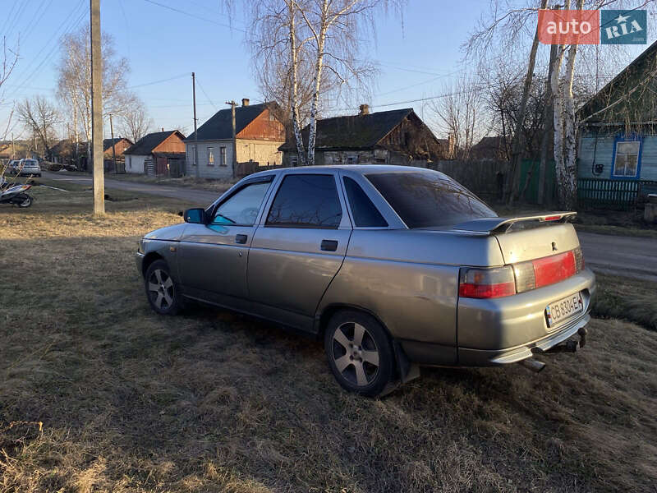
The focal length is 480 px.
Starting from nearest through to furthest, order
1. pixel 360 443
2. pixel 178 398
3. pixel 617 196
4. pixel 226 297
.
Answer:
pixel 360 443 → pixel 178 398 → pixel 226 297 → pixel 617 196

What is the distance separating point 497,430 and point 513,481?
467 millimetres

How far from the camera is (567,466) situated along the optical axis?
262 cm

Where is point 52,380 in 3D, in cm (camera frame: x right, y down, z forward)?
(-203, 98, 353)

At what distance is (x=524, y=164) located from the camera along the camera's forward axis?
64.9 feet

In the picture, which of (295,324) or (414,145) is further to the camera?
(414,145)

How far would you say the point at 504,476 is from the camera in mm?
2537

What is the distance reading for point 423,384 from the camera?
3531mm

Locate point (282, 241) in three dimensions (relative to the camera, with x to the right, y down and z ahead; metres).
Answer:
(-0.37, -0.04, 3.85)

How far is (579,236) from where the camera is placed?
1191cm

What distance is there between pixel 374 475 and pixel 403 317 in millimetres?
938

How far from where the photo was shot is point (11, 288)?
5957mm

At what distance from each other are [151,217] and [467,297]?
40.0 ft

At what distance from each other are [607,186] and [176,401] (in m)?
18.3

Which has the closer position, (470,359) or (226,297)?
(470,359)

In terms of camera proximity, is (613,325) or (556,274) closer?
(556,274)

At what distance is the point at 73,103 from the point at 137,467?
176ft

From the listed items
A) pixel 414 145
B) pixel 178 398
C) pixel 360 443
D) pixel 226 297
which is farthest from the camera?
pixel 414 145

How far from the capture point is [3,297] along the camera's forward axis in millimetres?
5574

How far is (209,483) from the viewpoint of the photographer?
2.44 meters

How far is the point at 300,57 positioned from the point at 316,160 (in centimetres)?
1481

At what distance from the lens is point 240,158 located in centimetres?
4266

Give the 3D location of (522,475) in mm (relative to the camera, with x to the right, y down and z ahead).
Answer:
(1026, 1209, 2543)
